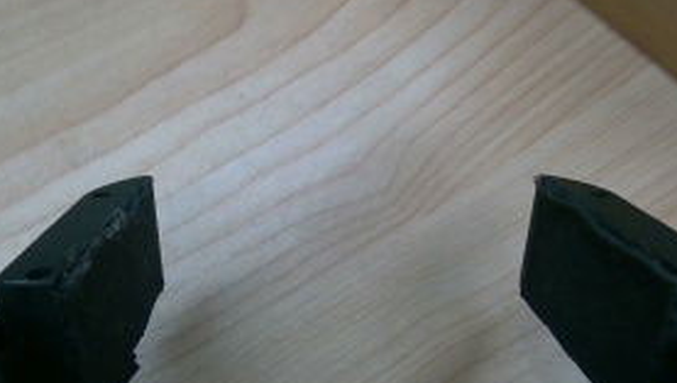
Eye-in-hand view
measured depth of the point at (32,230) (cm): 11.1
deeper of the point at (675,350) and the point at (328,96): point at (328,96)
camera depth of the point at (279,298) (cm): 11.0
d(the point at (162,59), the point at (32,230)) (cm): 5.4
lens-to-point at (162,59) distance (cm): 13.7
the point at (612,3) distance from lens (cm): 15.1
